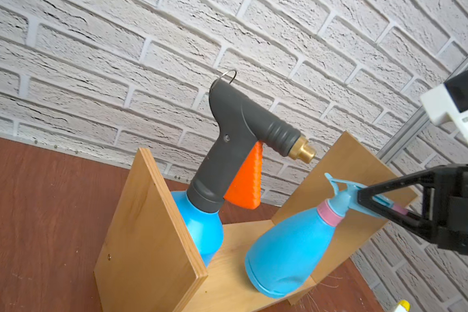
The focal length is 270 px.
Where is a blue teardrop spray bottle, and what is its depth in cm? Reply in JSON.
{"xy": [285, 255], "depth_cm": 36.6}
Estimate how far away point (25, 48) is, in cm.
44.2
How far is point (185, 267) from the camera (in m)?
0.22
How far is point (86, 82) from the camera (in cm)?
49.8
